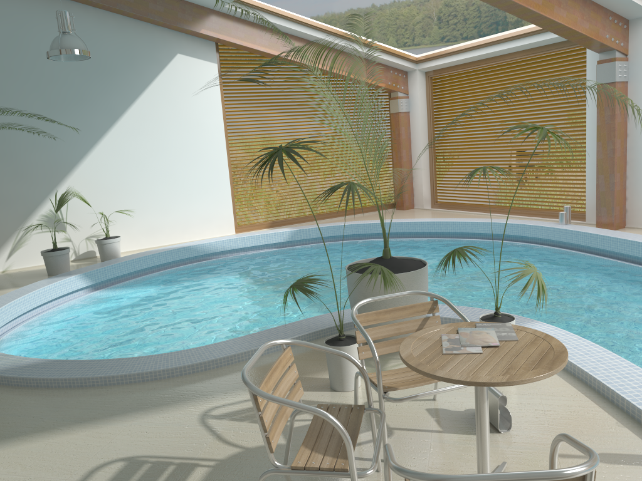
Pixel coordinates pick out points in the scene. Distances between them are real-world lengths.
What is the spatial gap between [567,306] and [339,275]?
10.5ft

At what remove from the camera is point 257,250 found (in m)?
10.5

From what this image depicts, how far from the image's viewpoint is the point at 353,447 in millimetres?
2381

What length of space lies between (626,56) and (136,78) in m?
7.86

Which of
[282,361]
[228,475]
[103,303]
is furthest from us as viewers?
[103,303]

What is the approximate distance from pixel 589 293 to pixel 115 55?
8200 mm

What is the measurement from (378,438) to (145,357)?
259 centimetres

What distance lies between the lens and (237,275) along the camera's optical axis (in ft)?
28.1

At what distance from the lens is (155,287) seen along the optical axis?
27.0ft

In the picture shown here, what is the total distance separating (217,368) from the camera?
4.30 meters

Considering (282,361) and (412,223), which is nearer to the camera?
(282,361)

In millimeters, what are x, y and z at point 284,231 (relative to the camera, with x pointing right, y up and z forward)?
(-693, 172, 10499)

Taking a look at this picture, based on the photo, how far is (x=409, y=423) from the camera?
10.6 ft

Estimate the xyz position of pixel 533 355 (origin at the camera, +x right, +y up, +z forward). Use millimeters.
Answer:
(879, -475, 2296)

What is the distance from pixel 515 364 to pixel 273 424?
103 centimetres

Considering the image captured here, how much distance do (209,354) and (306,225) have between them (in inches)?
289

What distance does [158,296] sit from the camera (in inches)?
303

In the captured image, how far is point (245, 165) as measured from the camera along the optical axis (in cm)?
1855

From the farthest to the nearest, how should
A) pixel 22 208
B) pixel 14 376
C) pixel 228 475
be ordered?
pixel 22 208
pixel 14 376
pixel 228 475

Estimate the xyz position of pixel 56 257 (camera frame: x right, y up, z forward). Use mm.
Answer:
(-3976, -250, 8366)

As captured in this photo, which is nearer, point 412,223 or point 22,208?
point 22,208

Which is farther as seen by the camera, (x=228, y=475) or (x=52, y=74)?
(x=52, y=74)

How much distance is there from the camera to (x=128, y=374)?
4126mm
